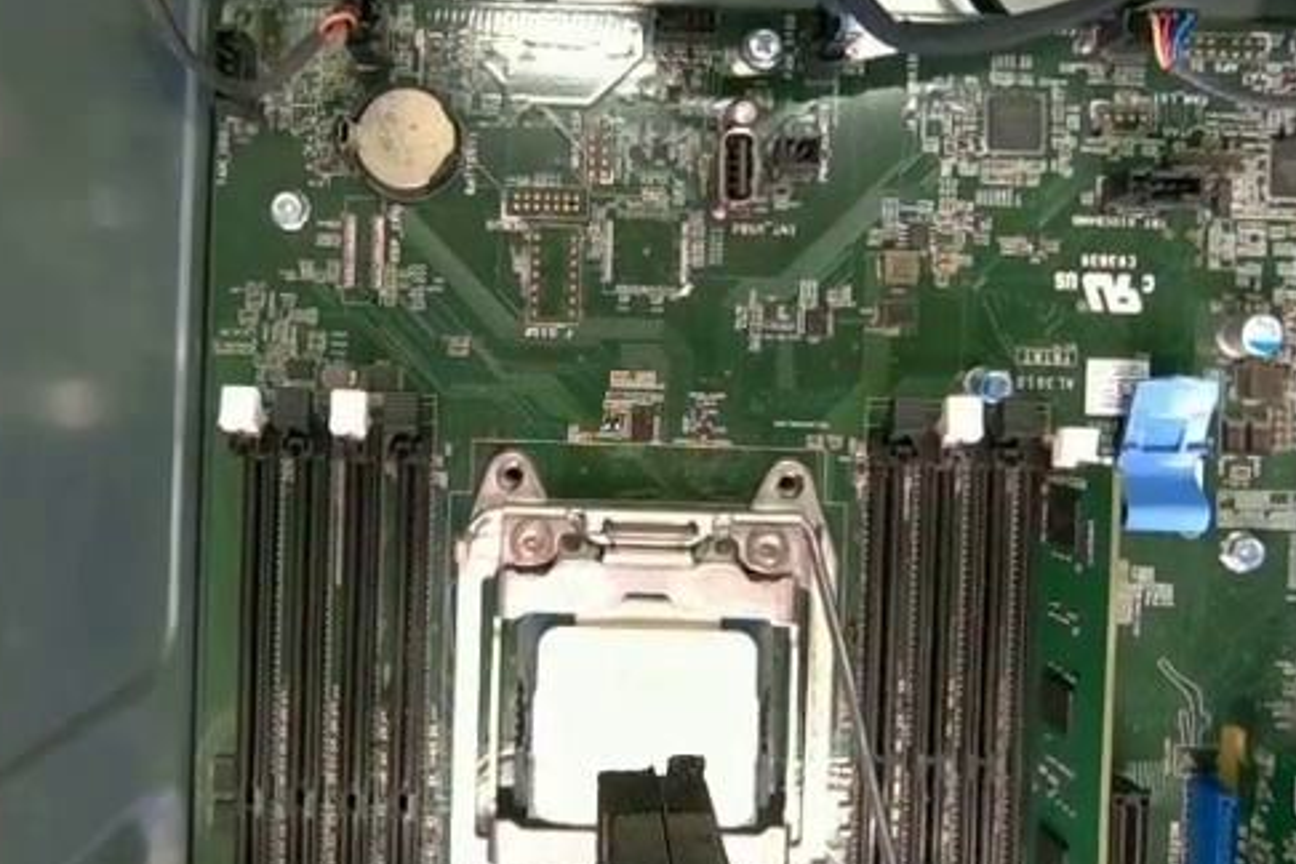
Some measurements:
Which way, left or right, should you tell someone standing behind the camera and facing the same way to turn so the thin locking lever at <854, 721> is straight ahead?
Right.
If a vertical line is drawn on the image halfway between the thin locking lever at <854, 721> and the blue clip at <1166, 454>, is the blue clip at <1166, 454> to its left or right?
Right.
